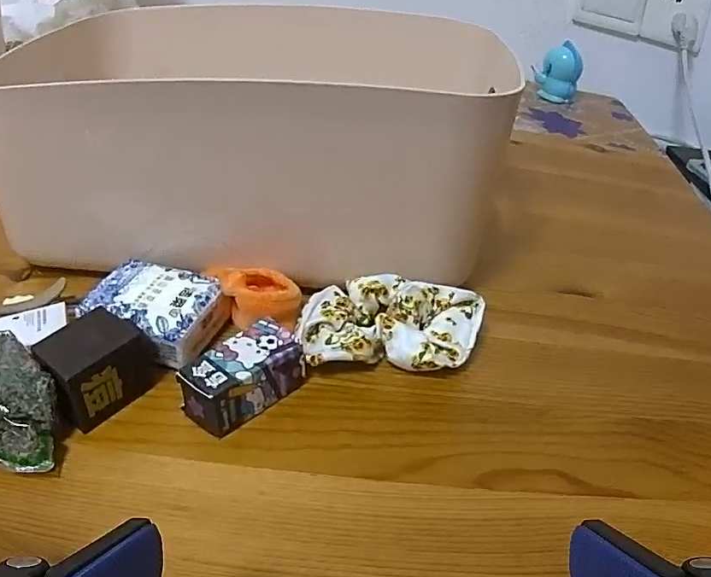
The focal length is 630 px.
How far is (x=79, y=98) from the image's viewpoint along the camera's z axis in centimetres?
26.6

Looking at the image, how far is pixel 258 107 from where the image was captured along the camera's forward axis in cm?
26.5

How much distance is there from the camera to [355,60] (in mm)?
442

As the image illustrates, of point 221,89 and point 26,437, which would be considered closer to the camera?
point 26,437

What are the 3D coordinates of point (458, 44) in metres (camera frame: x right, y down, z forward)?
(0.070, -0.172, 0.421)

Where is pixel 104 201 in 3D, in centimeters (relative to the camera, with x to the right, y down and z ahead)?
(-12.6, -4.6, 30.4)

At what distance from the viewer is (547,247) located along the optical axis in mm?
396

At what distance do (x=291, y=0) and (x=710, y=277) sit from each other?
0.56 metres

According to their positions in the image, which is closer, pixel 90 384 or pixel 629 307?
pixel 90 384

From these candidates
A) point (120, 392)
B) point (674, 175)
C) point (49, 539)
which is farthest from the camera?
point (674, 175)

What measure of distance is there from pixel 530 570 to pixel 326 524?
7.6 centimetres

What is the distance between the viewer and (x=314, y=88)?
259 millimetres

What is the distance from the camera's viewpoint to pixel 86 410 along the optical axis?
9.54 inches

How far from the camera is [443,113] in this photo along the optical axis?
264 mm

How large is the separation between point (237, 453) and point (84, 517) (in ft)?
0.22

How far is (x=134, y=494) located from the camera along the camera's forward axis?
225mm

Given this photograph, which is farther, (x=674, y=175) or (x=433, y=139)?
(x=674, y=175)

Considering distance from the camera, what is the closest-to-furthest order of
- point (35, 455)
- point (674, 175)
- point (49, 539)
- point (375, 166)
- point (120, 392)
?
point (49, 539) < point (35, 455) < point (120, 392) < point (375, 166) < point (674, 175)

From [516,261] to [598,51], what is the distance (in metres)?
0.48

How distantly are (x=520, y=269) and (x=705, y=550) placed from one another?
20.1cm

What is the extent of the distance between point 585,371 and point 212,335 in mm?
182

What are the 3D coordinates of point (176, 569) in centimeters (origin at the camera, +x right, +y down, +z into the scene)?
(-6.3, 9.6, 19.9)

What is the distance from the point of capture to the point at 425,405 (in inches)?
10.75
